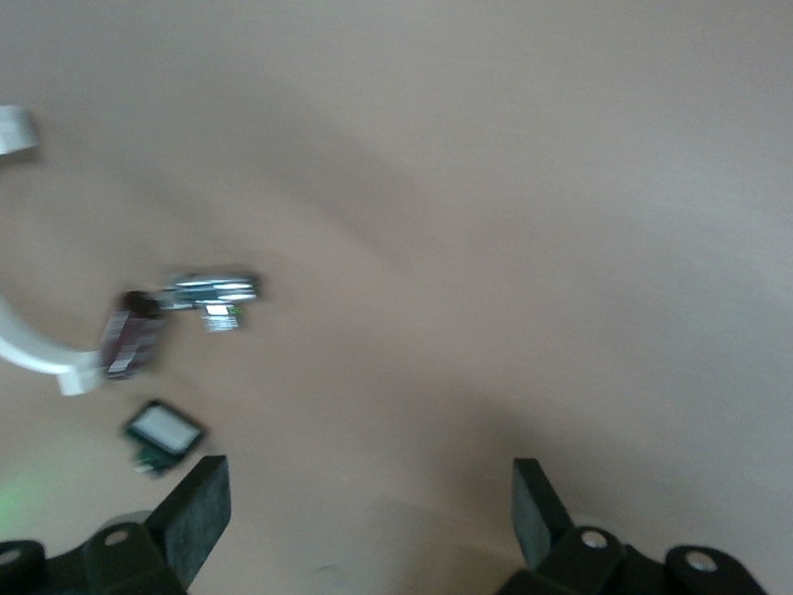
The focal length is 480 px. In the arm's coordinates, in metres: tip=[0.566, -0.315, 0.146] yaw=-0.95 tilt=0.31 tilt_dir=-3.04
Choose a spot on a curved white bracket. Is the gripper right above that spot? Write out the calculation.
Curved white bracket: at (29, 350)
Going straight down, the gripper lands at: (421, 317)
Error right in the image ≈ -0.294 m
Error up in the image ≈ -0.038 m
Image right, in the arm's axes = (cos(yaw), sin(yaw)) = (cos(-0.95), sin(-0.95)) = (0.582, -0.813)
Image up, in the arm's axes = (-sin(yaw), cos(yaw)) = (0.813, 0.582)
Move = error right · image right + error up · image up = -0.294 · (0.582, -0.813) + (-0.038) · (0.813, 0.582) = (-0.202, 0.217) m
Goal = tip + move = (0.566, -0.315) + (-0.202, 0.217) = (0.364, -0.098) m
Distance to move = √((-0.202)² + 0.217²) = 0.296 m
Lined up (within 0.02 m)? 0.296 ≥ 0.02, so no
